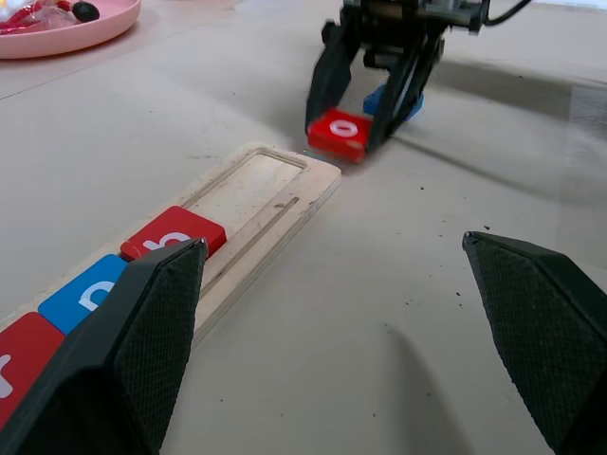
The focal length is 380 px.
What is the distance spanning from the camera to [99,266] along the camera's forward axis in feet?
0.47

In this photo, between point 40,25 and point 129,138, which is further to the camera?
point 40,25

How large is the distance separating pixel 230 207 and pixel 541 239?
0.14 metres

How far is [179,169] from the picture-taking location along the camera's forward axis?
0.21 m

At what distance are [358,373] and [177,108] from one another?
0.707 ft

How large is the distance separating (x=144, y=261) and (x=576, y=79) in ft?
1.18

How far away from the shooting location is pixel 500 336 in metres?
0.09

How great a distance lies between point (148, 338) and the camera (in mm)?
66

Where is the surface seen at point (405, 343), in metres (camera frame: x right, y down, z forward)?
(0.035, 0.041, 0.129)

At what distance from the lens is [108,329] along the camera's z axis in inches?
2.37

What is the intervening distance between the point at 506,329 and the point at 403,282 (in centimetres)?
6.5

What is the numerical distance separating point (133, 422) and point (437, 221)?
0.15 m

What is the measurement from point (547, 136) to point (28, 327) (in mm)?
282

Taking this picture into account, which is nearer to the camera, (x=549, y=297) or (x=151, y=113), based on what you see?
(x=549, y=297)

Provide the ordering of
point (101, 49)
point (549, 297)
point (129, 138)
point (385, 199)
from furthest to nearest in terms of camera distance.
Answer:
1. point (101, 49)
2. point (129, 138)
3. point (385, 199)
4. point (549, 297)

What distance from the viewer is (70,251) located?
0.16 m

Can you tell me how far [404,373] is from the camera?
0.399 feet

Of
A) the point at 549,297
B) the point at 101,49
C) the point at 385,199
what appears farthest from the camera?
the point at 101,49

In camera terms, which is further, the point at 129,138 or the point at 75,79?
the point at 75,79

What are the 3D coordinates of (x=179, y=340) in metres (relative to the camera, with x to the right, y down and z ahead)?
(-0.027, 0.025, 0.081)

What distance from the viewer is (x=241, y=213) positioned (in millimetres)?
176

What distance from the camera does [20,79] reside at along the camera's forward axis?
30.1 cm

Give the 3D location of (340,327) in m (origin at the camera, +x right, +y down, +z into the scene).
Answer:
(0.013, 0.036, 0.134)
